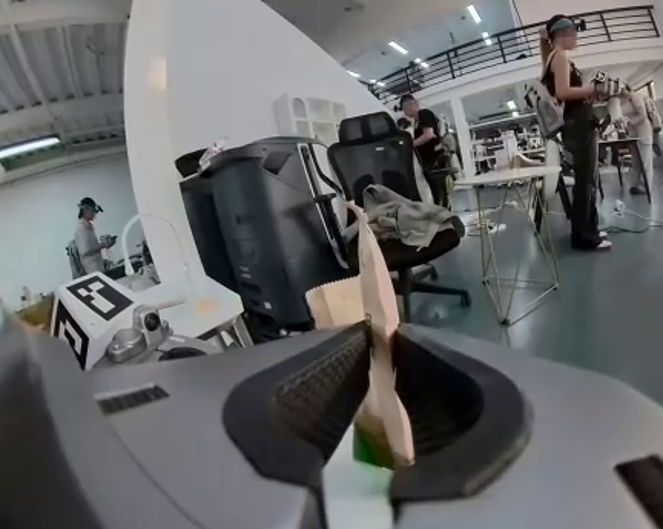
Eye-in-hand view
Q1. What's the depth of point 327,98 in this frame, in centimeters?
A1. approximately 256.5 cm

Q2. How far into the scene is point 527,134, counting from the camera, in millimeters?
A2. approximately 3259 mm

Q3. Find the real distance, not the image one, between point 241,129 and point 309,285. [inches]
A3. approximately 76.7 in

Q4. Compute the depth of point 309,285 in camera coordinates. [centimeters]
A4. approximately 122.4 cm

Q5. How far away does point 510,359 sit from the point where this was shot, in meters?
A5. approximately 0.062 m

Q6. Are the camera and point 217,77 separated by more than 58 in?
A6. yes

